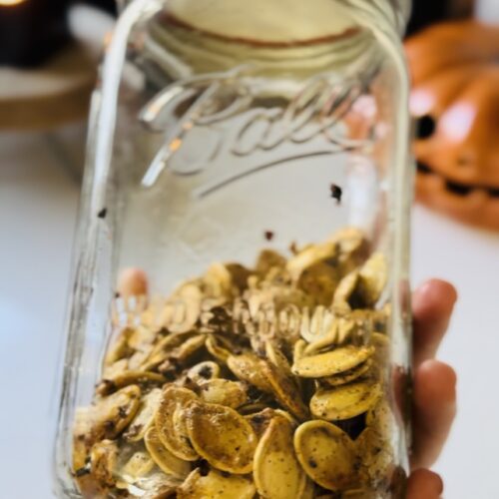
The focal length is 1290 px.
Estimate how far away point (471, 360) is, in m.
0.412
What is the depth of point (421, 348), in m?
0.361
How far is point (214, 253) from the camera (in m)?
0.391
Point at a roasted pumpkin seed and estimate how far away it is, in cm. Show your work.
Pixel: (331, 361)
Opposite edges: (292, 371), (373, 351)
Apparent size = sqrt((373 - 292)^2 + (371 - 351)^2) = 83 px
Real size: about 1.9 cm
Depth = focal length * real size / apparent size = 1290 * 1.9 / 83 = 29.5 cm
